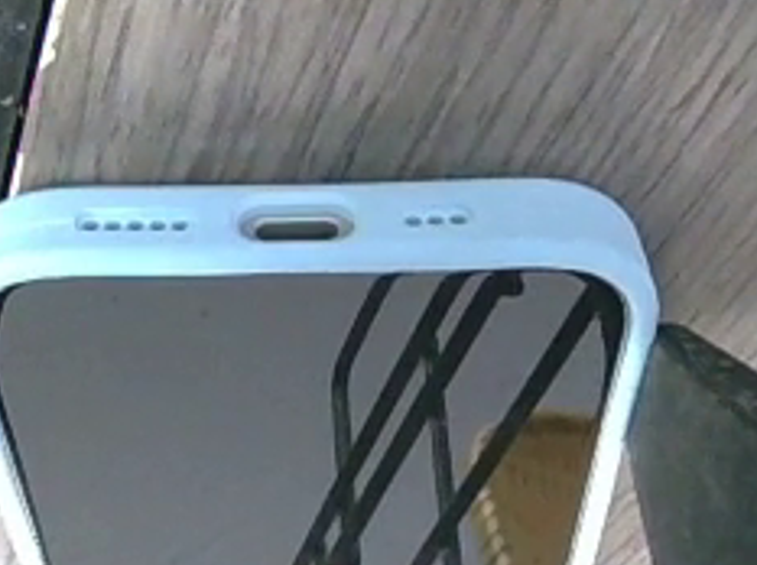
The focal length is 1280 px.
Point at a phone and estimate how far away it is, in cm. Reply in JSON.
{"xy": [303, 426], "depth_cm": 14.2}
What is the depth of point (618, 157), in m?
0.132
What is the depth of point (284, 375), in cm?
13.6
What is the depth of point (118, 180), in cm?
13.3
